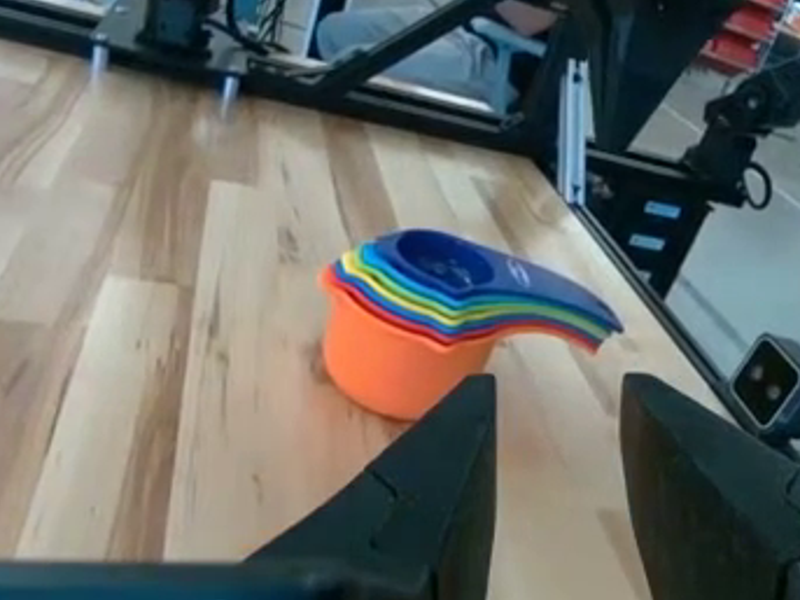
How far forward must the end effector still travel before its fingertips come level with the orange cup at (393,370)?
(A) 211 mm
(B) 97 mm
(A)
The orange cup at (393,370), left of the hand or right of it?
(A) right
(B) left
(B)
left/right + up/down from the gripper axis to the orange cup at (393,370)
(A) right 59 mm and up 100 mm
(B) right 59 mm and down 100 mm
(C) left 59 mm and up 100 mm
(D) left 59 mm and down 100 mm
(D)
